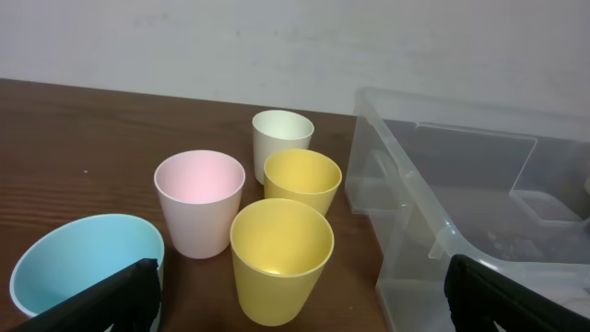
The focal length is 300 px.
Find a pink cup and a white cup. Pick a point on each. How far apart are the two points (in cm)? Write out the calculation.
Pink cup: at (199, 178), depth: about 29.4 cm
White cup: at (283, 128), depth: about 39.0 cm
Difference across the image: about 9.9 cm
Depth difference = 39.0 - 29.4 = 9.6 cm
Straight-line distance = sqrt(difference across the image^2 + depth difference^2) = sqrt(9.9^2 + 9.6^2) = 13.8 cm
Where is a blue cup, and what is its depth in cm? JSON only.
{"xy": [99, 243], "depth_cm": 20.8}
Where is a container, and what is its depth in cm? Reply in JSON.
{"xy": [467, 173], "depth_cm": 44.5}
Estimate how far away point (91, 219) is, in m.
0.202
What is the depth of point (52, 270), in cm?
18.6
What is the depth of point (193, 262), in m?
0.280
